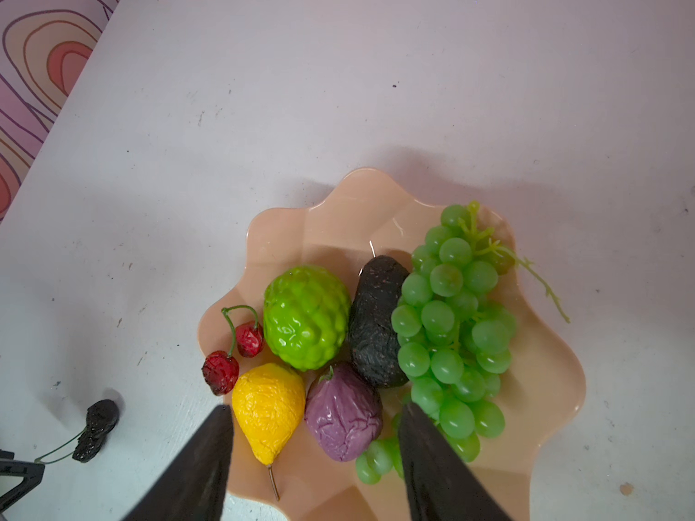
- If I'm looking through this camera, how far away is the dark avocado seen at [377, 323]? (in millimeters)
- It's roughly 215 mm from the lens.
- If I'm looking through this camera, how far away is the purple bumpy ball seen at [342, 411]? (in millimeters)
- It's roughly 206 mm from the lens.
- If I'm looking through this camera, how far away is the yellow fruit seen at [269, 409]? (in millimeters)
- It's roughly 209 mm from the lens.
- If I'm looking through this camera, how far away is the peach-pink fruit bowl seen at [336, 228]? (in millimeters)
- It's roughly 271 mm from the lens.
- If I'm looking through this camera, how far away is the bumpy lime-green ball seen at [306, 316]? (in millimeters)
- It's roughly 213 mm from the lens.
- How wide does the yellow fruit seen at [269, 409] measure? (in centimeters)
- roughly 5.0 cm
